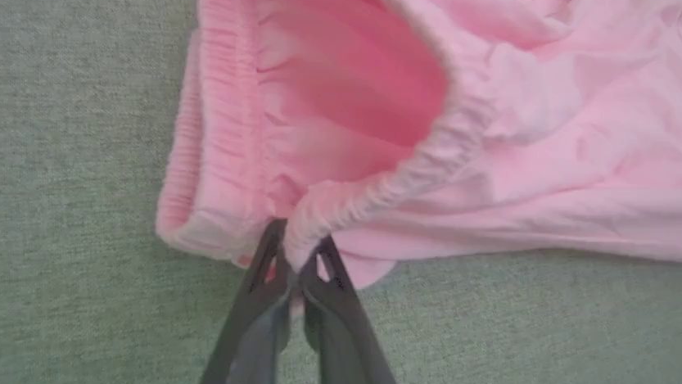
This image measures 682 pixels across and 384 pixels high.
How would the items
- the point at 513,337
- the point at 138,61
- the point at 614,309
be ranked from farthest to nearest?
the point at 614,309, the point at 513,337, the point at 138,61

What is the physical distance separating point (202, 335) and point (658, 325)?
0.718 ft

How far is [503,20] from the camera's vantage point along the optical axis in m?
0.19

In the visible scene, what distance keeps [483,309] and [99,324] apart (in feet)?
0.45

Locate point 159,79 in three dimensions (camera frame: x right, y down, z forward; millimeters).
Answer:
(-61, -38, 128)

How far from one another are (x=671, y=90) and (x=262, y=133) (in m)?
0.25

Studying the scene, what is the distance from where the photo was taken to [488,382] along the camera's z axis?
157 millimetres

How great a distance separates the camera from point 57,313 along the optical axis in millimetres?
98

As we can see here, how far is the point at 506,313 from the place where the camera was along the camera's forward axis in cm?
16.8

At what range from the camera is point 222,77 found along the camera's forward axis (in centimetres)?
12.5

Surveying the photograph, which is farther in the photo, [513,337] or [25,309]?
[513,337]

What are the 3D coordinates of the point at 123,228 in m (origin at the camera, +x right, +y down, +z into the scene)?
(-0.065, 0.011, 0.111)

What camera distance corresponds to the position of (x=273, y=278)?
8.6 cm

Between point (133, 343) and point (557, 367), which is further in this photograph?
point (557, 367)

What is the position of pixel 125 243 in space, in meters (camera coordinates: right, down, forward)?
(-0.064, 0.015, 0.110)

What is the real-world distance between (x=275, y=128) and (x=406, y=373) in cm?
9.7

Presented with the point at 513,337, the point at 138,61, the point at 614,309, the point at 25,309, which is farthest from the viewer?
the point at 614,309

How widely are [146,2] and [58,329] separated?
0.11 m

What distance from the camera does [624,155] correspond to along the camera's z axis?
21.2 centimetres

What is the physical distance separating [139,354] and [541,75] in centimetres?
19.8

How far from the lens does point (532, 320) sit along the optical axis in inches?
6.84

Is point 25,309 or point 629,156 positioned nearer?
point 25,309

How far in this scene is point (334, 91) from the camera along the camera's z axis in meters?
0.14
